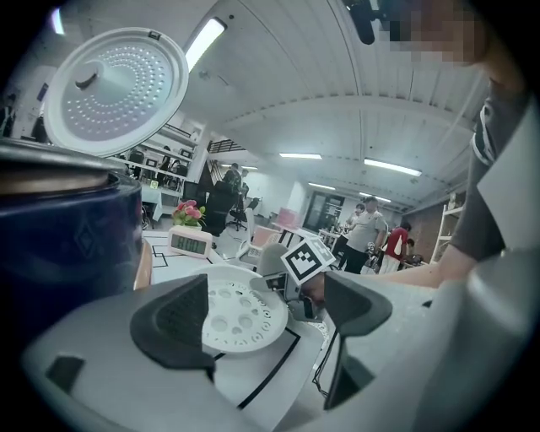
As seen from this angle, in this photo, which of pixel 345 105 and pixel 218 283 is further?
pixel 345 105

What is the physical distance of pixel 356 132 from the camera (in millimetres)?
1979

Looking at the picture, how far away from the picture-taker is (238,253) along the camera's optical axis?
4.164 ft

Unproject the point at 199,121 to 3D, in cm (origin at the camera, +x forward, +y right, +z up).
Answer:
(266.5, -179.8, 244.8)

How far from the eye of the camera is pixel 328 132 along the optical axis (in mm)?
2395

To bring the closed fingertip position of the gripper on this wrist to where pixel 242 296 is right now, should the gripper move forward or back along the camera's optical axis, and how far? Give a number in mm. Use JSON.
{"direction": "forward", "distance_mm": 158}

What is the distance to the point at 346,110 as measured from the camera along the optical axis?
5.096ft

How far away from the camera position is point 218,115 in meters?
2.783

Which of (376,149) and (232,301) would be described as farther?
(376,149)

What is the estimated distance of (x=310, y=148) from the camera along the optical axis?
11.132 feet

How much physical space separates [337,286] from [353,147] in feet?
11.656

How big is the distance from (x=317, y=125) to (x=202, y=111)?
294.5 cm

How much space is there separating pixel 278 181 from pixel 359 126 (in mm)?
3303

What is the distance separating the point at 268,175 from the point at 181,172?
310.3 cm

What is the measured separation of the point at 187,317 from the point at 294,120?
3191 millimetres

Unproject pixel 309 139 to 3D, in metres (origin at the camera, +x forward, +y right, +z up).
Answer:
(2.943, 1.069, 1.934)

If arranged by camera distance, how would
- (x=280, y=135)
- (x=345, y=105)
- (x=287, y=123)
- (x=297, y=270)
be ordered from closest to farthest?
(x=297, y=270) < (x=345, y=105) < (x=287, y=123) < (x=280, y=135)

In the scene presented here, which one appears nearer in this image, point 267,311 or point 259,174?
point 267,311

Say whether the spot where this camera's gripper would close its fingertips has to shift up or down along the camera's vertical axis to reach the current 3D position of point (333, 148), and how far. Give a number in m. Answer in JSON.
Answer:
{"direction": "up", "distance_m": 1.782}

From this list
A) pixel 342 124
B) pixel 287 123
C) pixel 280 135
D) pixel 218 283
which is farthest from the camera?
pixel 280 135

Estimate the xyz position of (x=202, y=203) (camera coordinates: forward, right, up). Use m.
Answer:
(2.273, -1.262, 0.196)

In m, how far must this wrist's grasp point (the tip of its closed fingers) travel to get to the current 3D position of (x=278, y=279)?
0.165

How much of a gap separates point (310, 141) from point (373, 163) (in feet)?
5.453

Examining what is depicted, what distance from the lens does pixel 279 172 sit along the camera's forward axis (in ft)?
15.692

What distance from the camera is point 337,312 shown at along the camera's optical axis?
2.57 inches

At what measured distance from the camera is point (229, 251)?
2.158 m

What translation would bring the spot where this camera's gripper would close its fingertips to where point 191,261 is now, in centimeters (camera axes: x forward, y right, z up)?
(24.0, -24.9, -9.5)
